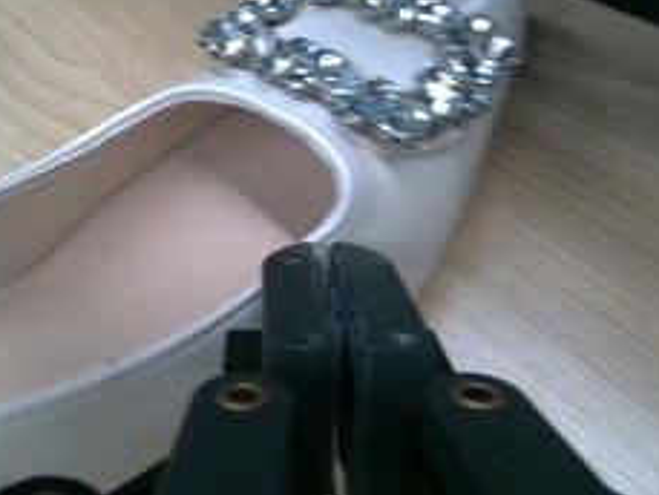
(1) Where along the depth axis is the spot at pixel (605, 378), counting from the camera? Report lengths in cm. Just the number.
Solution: 12.5
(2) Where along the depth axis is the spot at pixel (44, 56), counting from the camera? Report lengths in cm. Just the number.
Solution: 20.2
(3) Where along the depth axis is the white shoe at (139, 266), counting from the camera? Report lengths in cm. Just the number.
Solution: 14.7
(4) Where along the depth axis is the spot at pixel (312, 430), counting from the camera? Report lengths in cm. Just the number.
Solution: 7.7
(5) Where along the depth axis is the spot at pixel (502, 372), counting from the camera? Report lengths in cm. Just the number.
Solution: 12.9
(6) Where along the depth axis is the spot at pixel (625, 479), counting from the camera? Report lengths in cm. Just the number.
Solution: 11.7
